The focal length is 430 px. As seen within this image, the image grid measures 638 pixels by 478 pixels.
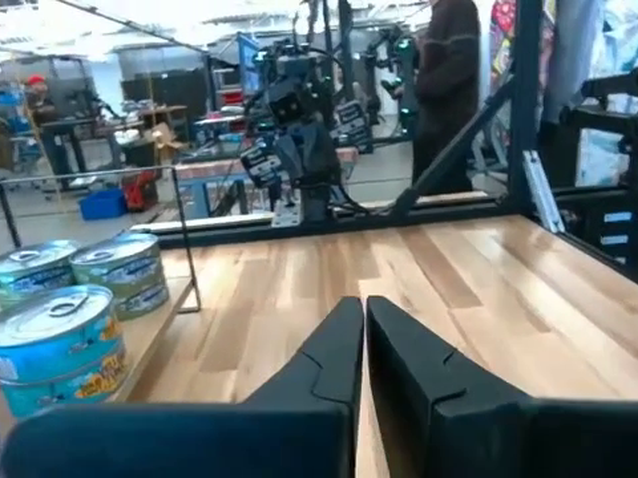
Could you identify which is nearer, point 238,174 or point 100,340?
point 100,340

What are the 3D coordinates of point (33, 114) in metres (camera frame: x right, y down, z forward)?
(-2.659, -1.159, 4.052)

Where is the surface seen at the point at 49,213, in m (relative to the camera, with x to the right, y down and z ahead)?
(-2.721, -0.261, 4.389)

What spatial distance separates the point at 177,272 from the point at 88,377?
36.8 centimetres

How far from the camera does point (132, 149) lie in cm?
398.0

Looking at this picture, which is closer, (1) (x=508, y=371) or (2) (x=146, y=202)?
(1) (x=508, y=371)

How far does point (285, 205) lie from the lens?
2.804 feet

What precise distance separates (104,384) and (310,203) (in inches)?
19.69

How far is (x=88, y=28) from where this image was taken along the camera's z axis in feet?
12.826

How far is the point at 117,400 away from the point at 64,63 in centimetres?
451.8

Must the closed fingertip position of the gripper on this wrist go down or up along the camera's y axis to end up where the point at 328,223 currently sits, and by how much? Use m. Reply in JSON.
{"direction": "up", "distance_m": 0.047}

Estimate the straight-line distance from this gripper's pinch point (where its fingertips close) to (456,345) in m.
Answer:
0.334

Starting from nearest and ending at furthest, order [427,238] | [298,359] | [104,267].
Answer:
[298,359], [104,267], [427,238]

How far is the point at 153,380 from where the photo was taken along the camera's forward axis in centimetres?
41.1

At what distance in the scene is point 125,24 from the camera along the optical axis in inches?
150.44

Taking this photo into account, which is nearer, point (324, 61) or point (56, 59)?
point (324, 61)

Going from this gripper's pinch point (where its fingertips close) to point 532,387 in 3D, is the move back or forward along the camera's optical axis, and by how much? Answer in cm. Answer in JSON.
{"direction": "forward", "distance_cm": 23.5}

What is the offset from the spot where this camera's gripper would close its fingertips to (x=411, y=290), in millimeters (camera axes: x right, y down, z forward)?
(102, 43, 420)

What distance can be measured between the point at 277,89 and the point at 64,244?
1.071ft

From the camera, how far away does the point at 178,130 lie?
12.615 feet

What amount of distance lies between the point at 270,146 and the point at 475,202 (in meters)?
0.408

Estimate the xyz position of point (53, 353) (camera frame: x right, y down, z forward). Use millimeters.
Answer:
(-180, 78, 294)

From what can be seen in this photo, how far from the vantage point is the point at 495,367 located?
1.223ft

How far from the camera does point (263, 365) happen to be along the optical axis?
414 millimetres

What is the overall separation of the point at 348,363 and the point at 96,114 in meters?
4.611

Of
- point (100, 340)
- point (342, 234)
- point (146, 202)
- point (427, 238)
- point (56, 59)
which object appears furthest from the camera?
point (146, 202)

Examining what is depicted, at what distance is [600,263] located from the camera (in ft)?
1.776
